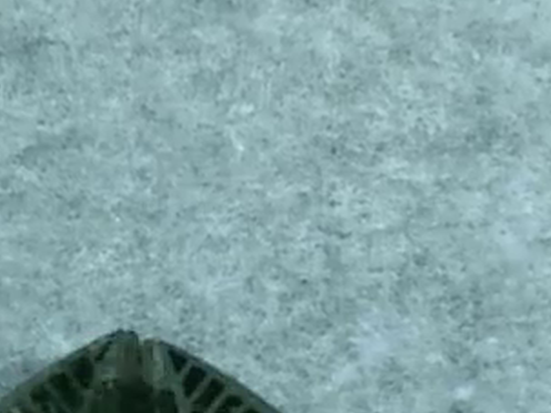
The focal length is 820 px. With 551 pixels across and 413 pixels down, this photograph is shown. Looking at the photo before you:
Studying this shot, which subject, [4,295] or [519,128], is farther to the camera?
[519,128]

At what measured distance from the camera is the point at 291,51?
172mm

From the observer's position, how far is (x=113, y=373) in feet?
0.374

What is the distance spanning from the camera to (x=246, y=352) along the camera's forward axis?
0.152 meters

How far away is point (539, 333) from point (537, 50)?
0.198ft

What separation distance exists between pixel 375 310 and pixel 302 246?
18 millimetres

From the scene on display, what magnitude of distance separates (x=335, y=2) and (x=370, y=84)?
0.066ft

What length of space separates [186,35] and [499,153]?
6.8 centimetres

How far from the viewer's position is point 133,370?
0.118m

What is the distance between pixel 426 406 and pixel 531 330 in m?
0.026

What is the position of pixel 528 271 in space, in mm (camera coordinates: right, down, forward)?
(49, 13, 165)

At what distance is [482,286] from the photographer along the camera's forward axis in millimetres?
162

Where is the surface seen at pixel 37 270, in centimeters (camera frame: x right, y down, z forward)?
(-4.5, 1.2, 15.1)

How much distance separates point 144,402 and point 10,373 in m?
0.042

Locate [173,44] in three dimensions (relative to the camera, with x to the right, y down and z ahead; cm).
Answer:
(-2.1, -3.4, 16.9)

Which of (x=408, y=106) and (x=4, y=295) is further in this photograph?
(x=408, y=106)

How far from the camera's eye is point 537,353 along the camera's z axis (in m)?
0.160

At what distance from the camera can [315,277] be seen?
0.159 metres

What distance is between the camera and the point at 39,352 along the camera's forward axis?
0.147 metres

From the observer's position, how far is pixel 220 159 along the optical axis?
0.535ft
